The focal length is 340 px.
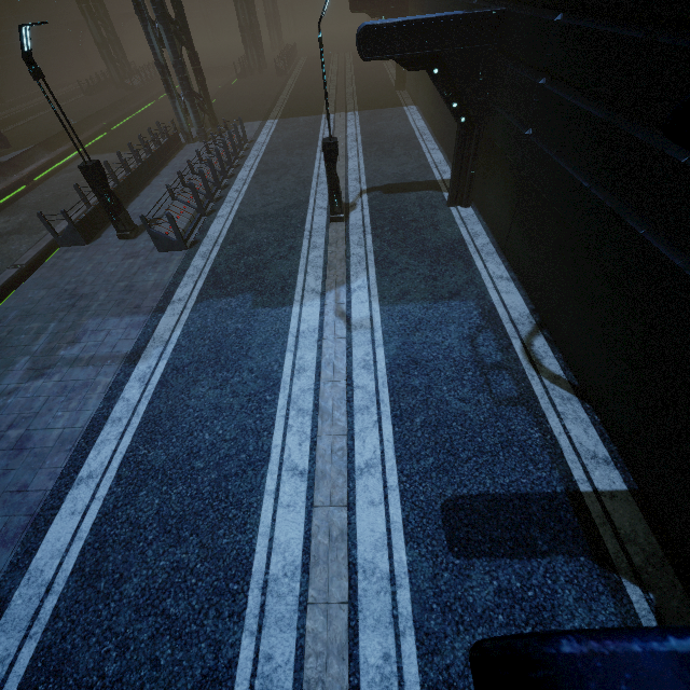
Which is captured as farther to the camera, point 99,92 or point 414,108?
point 99,92

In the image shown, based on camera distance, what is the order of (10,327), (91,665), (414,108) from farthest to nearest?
(414,108), (10,327), (91,665)

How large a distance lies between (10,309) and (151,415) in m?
6.94

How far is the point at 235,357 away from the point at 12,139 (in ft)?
98.3

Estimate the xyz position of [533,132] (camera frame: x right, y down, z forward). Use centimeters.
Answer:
(420, -476, 771)

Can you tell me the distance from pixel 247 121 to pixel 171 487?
2355 centimetres

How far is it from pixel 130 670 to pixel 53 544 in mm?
2410

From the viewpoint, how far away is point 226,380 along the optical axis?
752cm

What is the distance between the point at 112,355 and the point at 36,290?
4871mm

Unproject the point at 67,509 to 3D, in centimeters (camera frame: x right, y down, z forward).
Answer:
(-472, 279, 586)

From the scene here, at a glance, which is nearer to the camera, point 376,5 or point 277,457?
point 277,457

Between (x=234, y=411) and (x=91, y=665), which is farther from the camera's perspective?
(x=234, y=411)

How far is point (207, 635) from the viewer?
4.55 metres

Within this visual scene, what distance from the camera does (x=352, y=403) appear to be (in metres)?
6.87

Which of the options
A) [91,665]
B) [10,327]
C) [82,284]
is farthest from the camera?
[82,284]

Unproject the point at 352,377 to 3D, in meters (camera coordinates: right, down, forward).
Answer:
(0.15, 0.70, 7.31)

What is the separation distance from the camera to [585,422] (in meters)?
6.16

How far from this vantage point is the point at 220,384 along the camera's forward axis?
293 inches

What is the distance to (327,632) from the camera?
4457 mm

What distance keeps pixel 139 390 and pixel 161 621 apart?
4.42m

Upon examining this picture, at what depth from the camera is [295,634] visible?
14.8 ft

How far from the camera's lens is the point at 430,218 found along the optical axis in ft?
38.1

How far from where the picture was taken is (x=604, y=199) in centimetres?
543
